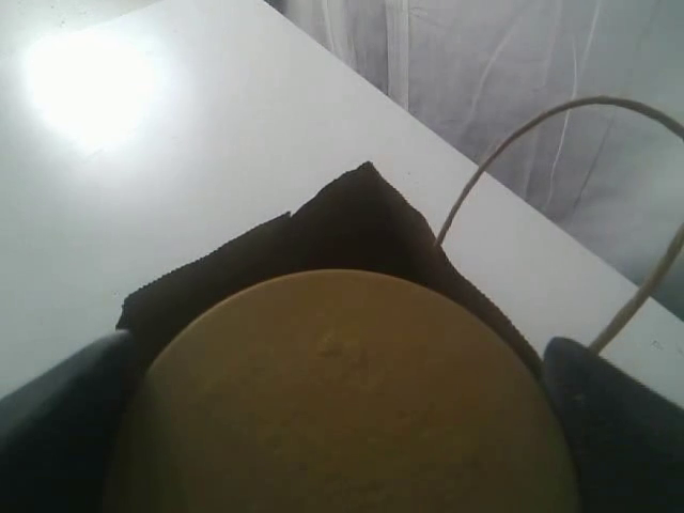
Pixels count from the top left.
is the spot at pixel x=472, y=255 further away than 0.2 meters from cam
Yes
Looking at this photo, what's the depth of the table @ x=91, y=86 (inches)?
34 inches
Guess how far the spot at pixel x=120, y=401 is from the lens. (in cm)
11 centimeters
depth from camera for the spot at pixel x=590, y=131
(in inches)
24 inches
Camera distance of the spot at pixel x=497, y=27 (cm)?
66 centimeters
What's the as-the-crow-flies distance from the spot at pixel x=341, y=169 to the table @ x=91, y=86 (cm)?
47 centimeters
